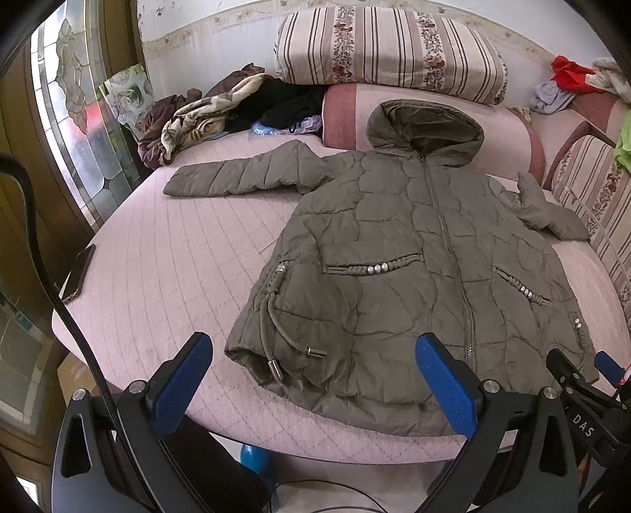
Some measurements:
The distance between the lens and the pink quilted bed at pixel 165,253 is 0.39 meters.
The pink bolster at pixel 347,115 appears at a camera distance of 0.64 meters.
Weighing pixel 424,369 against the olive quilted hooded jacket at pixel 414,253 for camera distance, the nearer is pixel 424,369.
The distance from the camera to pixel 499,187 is 0.45 meters.
